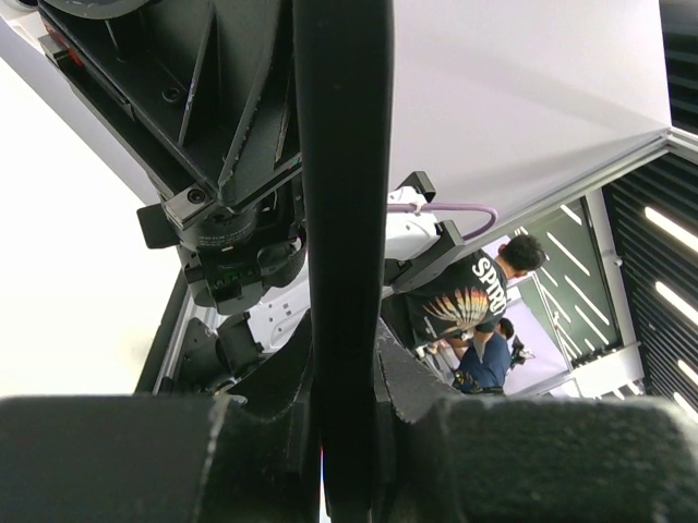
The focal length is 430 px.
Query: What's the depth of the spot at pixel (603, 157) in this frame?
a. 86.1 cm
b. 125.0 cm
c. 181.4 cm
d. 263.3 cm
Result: a
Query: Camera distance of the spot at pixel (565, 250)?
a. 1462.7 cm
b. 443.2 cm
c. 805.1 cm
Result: b
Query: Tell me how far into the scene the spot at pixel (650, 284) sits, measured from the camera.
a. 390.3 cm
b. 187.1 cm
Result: a
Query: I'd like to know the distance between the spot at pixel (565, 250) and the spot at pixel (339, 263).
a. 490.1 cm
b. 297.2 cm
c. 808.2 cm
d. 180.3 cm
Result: a
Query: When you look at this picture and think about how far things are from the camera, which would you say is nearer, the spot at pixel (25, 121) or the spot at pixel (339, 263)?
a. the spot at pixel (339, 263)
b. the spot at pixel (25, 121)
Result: a
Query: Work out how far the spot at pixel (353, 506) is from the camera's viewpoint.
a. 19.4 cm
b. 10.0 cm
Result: b
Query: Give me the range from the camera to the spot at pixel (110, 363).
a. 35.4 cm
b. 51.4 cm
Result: b
